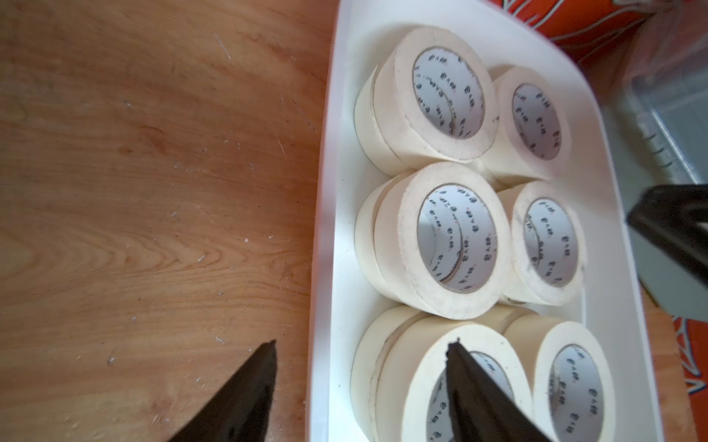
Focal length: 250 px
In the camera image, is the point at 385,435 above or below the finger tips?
Below
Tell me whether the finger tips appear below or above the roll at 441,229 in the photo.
Below
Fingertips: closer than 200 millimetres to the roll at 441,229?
Yes
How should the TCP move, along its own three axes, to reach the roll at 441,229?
82 millimetres right, 33 millimetres down, 147 millimetres forward
